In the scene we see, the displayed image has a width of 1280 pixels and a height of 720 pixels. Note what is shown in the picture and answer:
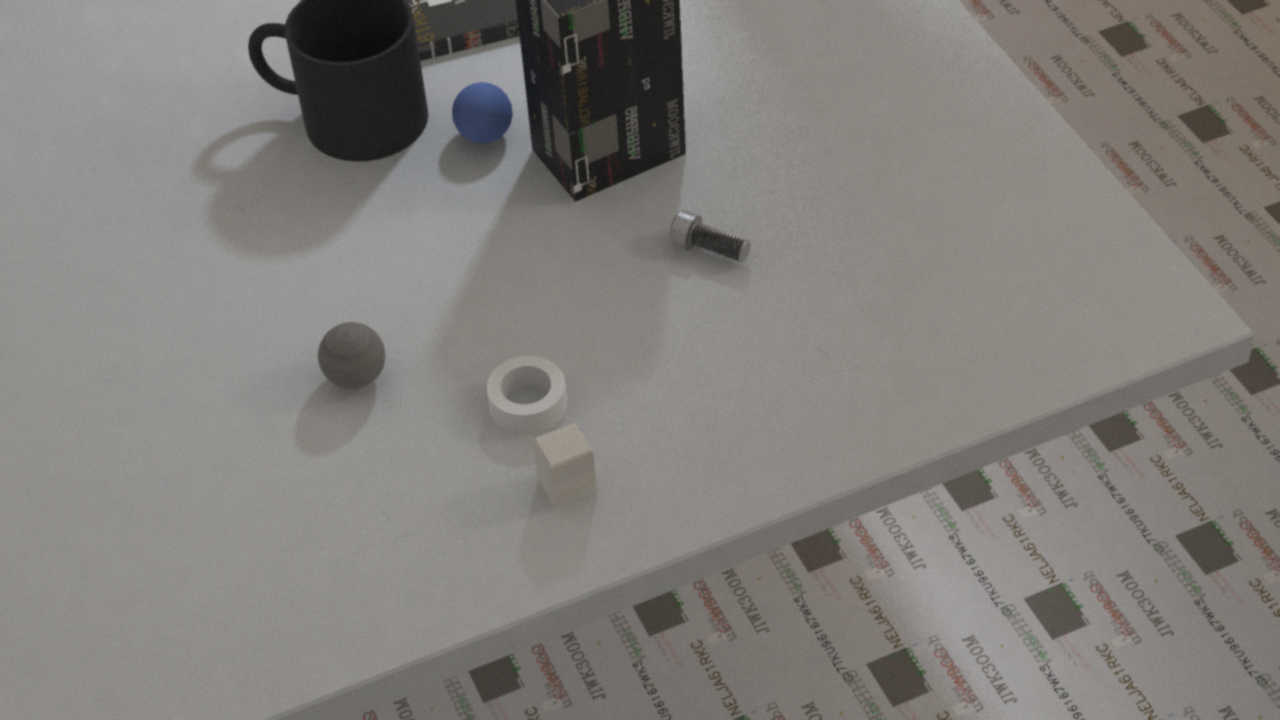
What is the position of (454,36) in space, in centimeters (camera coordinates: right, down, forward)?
(-13.6, -23.8, 160.1)

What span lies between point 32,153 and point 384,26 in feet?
0.880

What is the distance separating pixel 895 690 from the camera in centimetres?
201.5

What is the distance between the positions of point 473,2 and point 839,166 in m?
0.316

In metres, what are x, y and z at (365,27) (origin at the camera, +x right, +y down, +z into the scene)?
(-0.196, -0.238, 1.555)

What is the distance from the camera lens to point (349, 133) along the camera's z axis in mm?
1516

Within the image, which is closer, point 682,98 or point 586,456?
point 586,456

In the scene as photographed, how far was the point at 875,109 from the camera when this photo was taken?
1.548 meters

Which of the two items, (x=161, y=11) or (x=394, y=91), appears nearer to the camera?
(x=394, y=91)

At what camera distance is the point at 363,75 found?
147.8 cm

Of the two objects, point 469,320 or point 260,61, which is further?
point 260,61

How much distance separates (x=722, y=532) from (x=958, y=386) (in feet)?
0.614

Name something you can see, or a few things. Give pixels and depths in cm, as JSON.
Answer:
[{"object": "bolt", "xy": [706, 237], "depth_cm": 144.5}]

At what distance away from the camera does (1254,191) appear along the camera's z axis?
2428mm

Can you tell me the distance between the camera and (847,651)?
80.55 inches

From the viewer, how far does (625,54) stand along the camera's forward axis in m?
1.429

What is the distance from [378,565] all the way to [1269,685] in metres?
1.031

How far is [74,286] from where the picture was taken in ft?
4.811
